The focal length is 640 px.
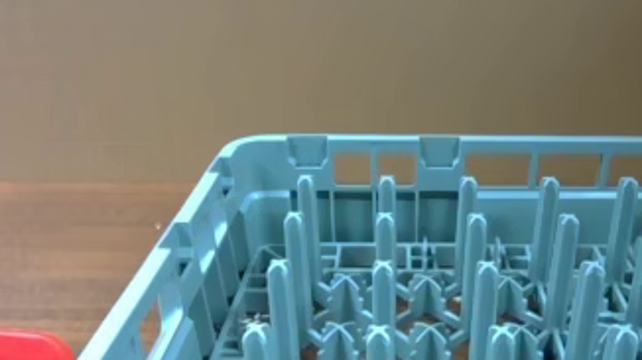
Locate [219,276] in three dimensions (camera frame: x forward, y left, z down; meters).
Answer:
(0.398, 0.060, 0.059)

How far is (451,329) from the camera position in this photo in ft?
1.32

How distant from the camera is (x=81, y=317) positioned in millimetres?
455

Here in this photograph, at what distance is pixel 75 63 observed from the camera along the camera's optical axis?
0.63 m

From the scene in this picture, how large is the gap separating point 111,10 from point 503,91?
0.36 m

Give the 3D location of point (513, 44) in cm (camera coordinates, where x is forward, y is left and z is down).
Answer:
(56.7, -17.5, -12.4)

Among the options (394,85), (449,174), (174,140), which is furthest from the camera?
(174,140)

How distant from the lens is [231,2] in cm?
58.6

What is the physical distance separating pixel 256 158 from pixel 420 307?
0.519 ft

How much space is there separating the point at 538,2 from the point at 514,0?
0.02 metres

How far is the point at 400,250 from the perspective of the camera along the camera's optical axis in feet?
1.57

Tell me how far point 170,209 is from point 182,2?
0.605ft

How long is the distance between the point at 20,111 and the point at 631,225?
0.56 meters

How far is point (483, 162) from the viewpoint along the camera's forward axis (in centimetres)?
46.0

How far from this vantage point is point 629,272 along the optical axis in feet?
1.43

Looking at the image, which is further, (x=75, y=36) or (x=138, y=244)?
(x=75, y=36)

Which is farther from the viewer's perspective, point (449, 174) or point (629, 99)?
point (629, 99)

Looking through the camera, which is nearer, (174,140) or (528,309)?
(528,309)

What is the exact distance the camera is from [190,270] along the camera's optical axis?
35.2 cm

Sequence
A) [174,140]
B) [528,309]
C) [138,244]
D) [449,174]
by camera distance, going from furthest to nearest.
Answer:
[174,140]
[138,244]
[449,174]
[528,309]

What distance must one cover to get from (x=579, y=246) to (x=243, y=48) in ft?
1.13

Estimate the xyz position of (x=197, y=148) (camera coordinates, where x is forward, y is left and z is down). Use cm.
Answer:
(64.5, 11.6, -3.0)

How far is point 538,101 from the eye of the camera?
1.914ft
